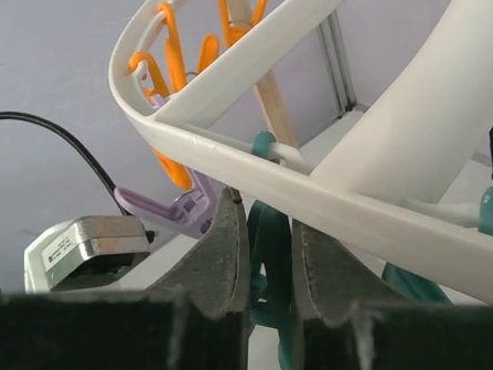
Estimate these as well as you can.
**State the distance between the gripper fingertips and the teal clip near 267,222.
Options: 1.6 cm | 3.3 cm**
3.3 cm

